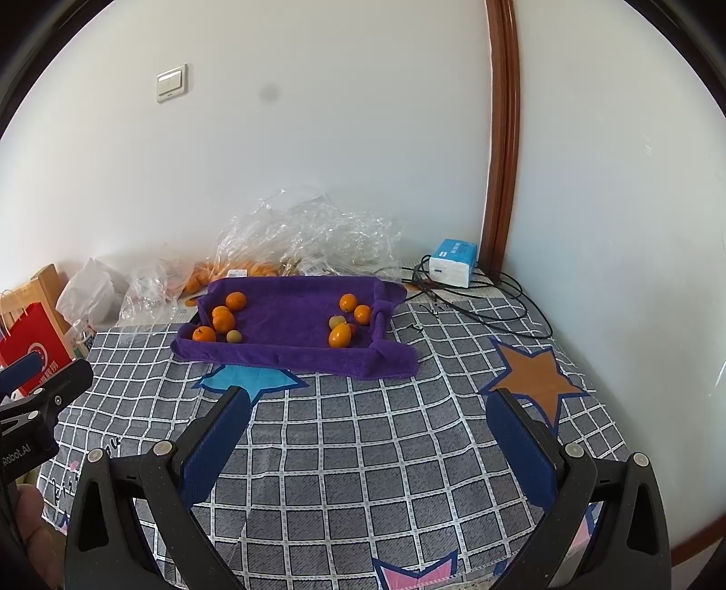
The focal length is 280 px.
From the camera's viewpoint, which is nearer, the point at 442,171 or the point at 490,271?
the point at 442,171

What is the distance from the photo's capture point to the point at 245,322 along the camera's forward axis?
1.522 ft

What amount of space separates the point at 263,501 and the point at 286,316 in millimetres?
321

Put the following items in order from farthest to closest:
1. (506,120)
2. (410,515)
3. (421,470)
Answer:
(506,120)
(421,470)
(410,515)

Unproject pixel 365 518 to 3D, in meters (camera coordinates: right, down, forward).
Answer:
(-0.003, 0.203, 0.217)

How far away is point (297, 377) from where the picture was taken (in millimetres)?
373

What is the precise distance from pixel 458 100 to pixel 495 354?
1.902ft

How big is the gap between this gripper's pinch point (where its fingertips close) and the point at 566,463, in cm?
9.2

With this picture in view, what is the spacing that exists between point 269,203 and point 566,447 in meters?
0.665

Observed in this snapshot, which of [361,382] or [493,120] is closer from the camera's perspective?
[361,382]

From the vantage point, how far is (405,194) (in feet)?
2.058

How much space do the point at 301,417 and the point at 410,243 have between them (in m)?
0.520

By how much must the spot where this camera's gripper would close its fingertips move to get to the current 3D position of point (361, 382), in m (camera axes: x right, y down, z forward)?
(-0.010, 0.062, 0.238)

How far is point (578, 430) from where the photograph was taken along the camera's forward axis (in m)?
0.272

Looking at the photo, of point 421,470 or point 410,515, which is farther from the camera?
point 421,470

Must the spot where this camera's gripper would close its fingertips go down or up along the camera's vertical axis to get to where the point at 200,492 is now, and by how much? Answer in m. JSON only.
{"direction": "down", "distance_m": 0.019}

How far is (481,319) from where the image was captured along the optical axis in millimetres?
487

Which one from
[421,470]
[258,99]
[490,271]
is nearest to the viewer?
[421,470]

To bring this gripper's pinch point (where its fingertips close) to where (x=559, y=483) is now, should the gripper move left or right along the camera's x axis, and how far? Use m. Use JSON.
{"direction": "right", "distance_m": 0.051}

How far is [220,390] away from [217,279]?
1.044 ft

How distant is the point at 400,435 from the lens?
0.301 m

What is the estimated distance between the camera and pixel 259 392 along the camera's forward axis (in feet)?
1.143

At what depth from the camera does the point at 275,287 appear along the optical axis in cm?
53.3

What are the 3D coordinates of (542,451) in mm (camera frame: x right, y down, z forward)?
(52, 42, 63)

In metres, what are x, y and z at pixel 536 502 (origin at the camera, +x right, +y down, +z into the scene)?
(0.050, 0.058, 0.058)

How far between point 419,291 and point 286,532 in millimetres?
480

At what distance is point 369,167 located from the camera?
582 millimetres
